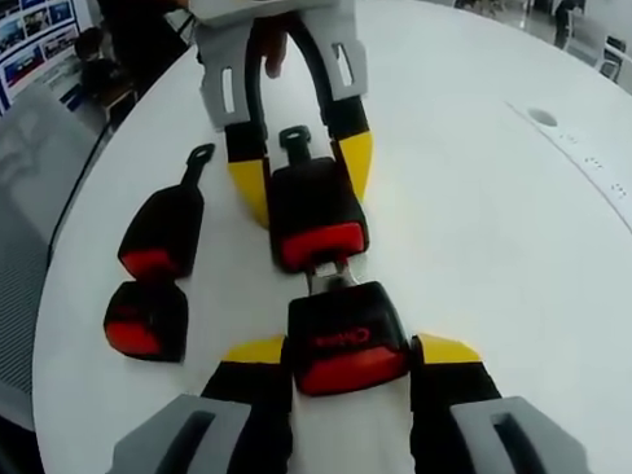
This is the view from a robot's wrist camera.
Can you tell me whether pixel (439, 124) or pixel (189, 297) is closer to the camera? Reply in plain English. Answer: pixel (189, 297)
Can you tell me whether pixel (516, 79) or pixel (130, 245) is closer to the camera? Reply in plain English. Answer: pixel (130, 245)
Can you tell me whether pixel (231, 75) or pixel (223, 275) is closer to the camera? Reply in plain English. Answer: pixel (231, 75)
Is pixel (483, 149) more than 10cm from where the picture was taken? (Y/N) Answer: Y
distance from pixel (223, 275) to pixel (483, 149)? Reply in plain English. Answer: Close to 23.1cm.
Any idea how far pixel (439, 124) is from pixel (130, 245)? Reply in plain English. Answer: Around 27.9cm, point to point.
